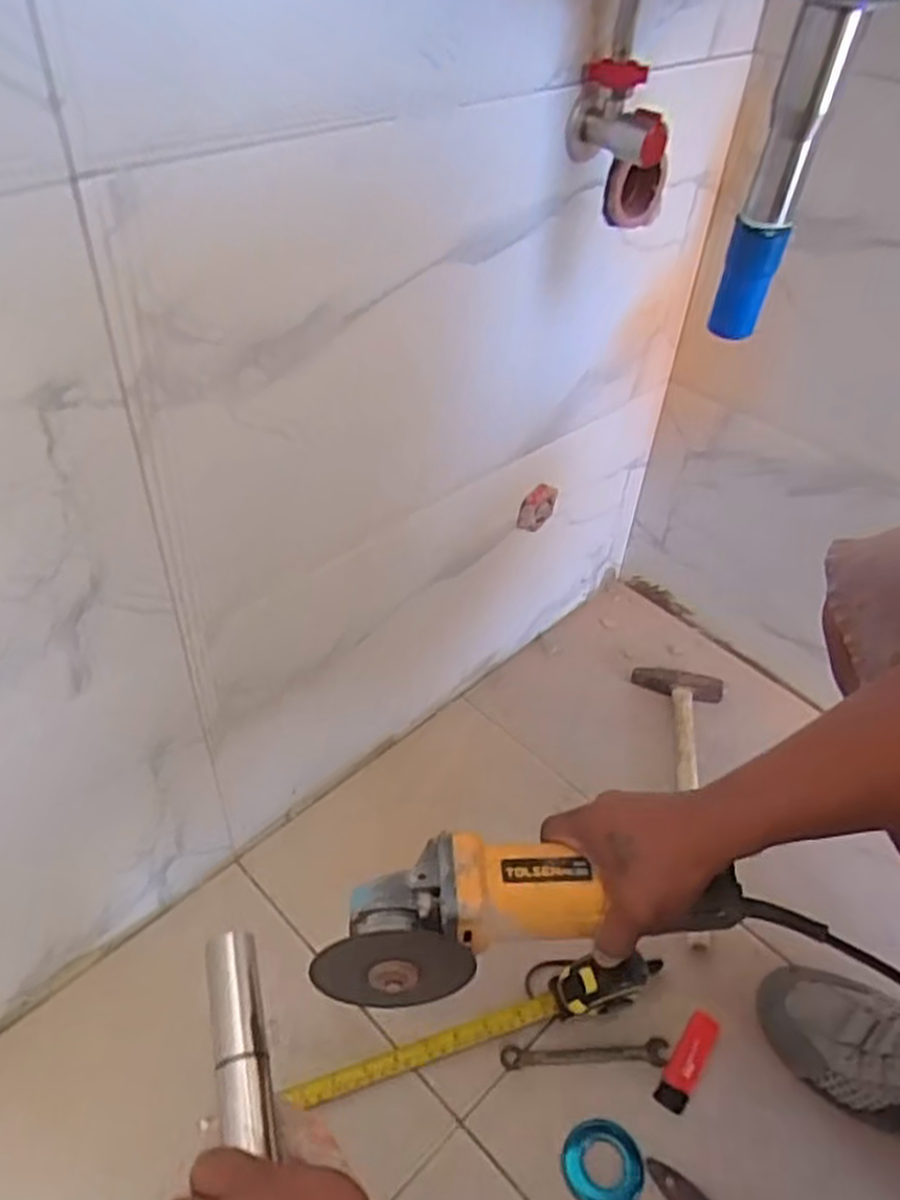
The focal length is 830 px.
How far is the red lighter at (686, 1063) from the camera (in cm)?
67.5
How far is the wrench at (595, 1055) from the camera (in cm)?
67.9
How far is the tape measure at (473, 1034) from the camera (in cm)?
66.8
